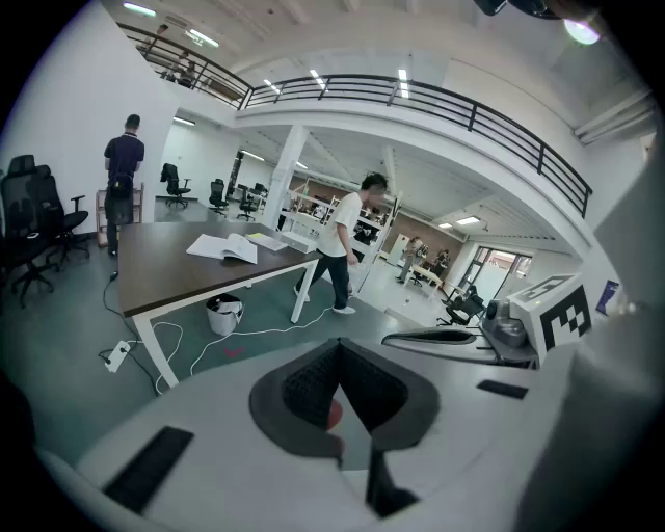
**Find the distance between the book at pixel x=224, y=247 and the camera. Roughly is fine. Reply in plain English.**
Estimated at 69 centimeters.

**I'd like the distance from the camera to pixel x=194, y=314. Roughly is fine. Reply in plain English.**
108 centimeters from the camera.

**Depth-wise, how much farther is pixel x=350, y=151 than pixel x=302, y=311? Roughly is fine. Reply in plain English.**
176 centimeters more distance.

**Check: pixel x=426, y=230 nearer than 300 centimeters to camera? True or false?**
False

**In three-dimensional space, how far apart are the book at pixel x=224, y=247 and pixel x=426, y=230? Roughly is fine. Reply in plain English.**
approx 636 centimeters

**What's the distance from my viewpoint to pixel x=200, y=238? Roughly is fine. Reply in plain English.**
It's about 74 centimeters away.

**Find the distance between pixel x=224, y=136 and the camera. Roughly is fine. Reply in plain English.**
Pixel x=224, y=136 sits about 358 centimeters away.

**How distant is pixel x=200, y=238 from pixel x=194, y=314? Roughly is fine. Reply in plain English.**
Approximately 83 centimeters.

